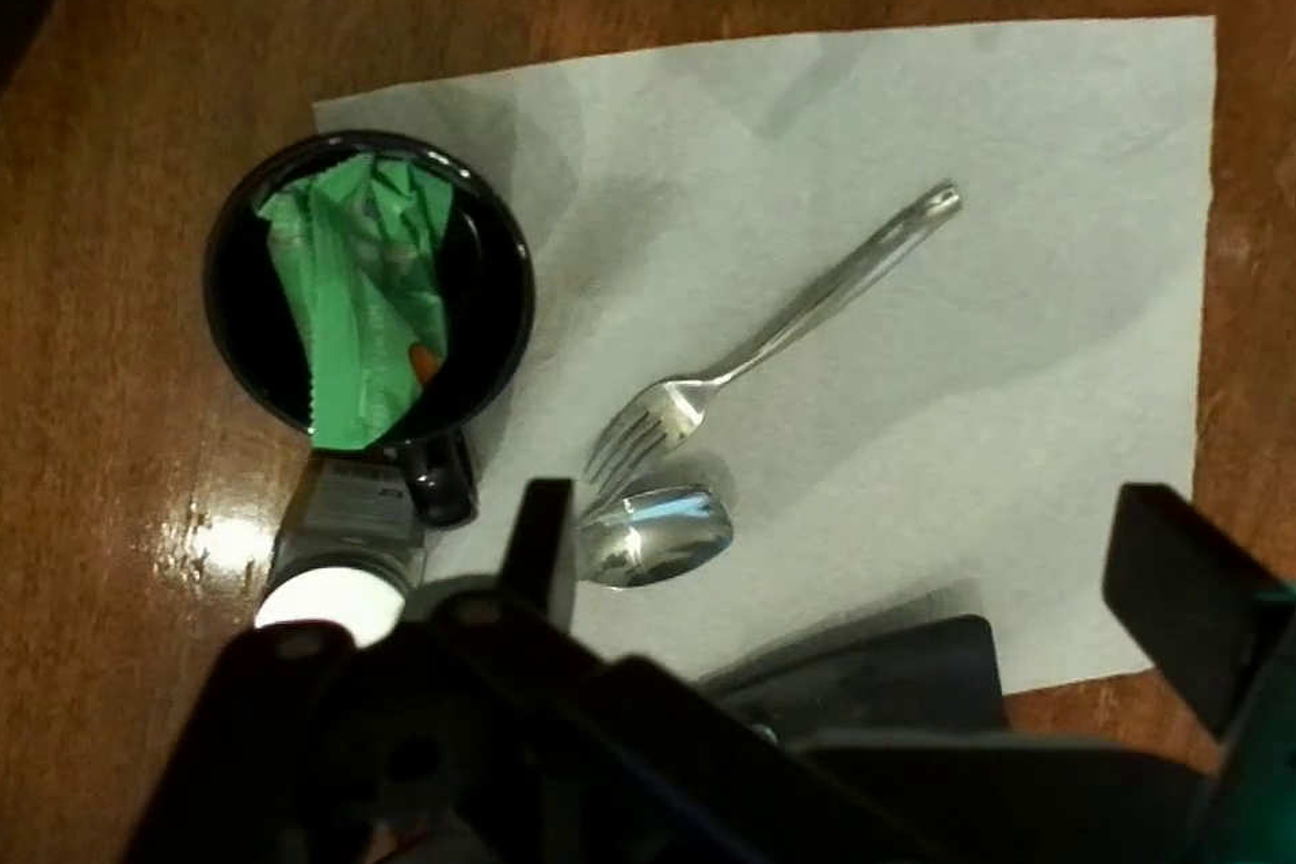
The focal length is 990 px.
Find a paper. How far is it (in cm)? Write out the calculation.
Location: (930, 441)
Edge pixels: (763, 38), (786, 643)
Apparent size = √((786 - 763)² + (643 - 38)²) = 605 px
Real size ≈ 23.6 cm
Depth = focal length · real size / apparent size = 990 · 23.6 / 605 = 38.6 cm
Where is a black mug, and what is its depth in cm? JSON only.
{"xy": [484, 271], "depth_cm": 28.0}
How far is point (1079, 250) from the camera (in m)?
0.401
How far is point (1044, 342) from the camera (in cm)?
40.7
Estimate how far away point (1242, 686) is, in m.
0.125
